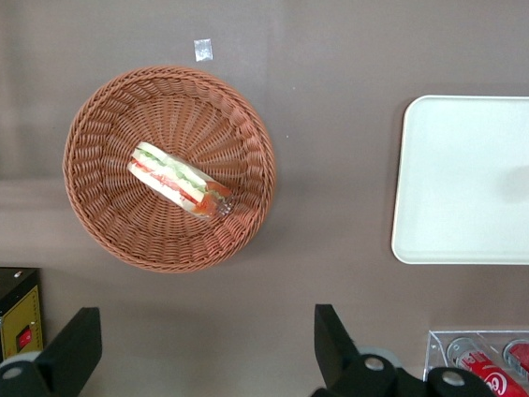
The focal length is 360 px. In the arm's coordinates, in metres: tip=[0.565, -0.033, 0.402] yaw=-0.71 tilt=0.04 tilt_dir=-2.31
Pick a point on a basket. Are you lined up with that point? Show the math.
Basket: at (99, 219)
Going straight down, the gripper lands at: (222, 158)
Offset right in the image ≈ -0.182 m
Offset up in the image ≈ -0.085 m
Image right, in the arm's axes = (cos(yaw), sin(yaw)) = (cos(-0.71), sin(-0.71)) = (0.758, -0.652)
Image up, in the arm's axes = (-sin(yaw), cos(yaw)) = (0.652, 0.758)
Move = offset right × image right + offset up × image up = -0.182 × (0.758, -0.652) + (-0.085) × (0.652, 0.758) = (-0.193, 0.054) m
Target = tip + move = (0.565, -0.033) + (-0.193, 0.054) = (0.372, 0.021) m
Length of the move = √((-0.193)² + 0.054²) = 0.200 m
Lined up (within 0.02 m)? 0.200 ≥ 0.02, so no
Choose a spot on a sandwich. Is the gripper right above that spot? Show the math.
Sandwich: at (178, 181)
Going straight down, the gripper lands at: (222, 158)
Offset right in the image ≈ -0.053 m
Offset up in the image ≈ -0.013 m
Image right, in the arm's axes = (cos(yaw), sin(yaw)) = (cos(-0.71), sin(-0.71)) = (0.758, -0.652)
Image up, in the arm's axes = (-sin(yaw), cos(yaw)) = (0.652, 0.758)
Move = offset right × image right + offset up × image up = -0.053 × (0.758, -0.652) + (-0.013) × (0.652, 0.758) = (-0.049, 0.025) m
Target = tip + move = (0.565, -0.033) + (-0.049, 0.025) = (0.516, -0.008) m
Length of the move = √((-0.049)² + 0.025²) = 0.055 m
Lined up (within 0.02 m)? 0.055 ≥ 0.02, so no
